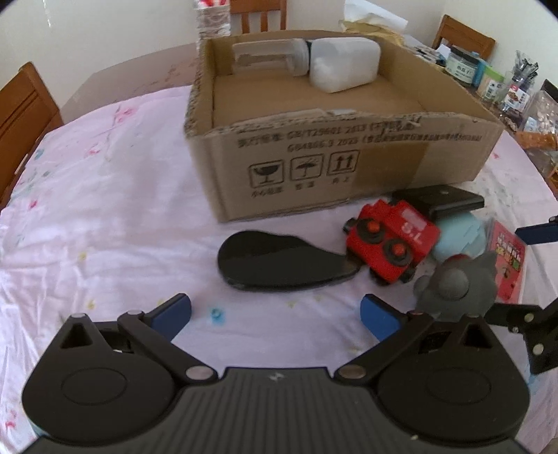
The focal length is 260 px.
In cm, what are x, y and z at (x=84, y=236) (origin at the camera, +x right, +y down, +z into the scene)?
(-15.6, 0.1, 17.0)

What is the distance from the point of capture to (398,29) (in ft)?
1.14

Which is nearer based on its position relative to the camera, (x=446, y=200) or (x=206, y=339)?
(x=206, y=339)

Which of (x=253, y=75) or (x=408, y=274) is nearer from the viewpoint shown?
(x=408, y=274)

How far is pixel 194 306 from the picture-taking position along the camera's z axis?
149 mm

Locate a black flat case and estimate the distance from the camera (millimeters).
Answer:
(439, 200), 158 millimeters

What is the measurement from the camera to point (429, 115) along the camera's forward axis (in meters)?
0.13

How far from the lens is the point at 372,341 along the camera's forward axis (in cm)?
13.7

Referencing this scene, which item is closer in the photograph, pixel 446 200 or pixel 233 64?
pixel 446 200

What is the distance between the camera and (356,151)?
0.15 metres

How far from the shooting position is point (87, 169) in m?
0.22

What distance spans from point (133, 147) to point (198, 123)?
14.5 centimetres

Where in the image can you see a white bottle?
[343,65]

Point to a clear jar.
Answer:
(268, 56)

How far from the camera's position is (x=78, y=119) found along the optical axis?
0.28m

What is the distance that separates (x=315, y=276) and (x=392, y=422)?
0.362 ft

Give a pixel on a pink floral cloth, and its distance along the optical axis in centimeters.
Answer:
(104, 210), 18.4 centimeters

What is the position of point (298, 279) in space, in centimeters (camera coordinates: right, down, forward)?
(1.3, 2.6, 14.9)

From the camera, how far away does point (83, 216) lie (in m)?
0.18

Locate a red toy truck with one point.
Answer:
(391, 240)

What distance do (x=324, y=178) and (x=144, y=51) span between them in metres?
1.24

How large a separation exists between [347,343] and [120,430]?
129 mm

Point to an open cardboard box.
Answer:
(313, 168)
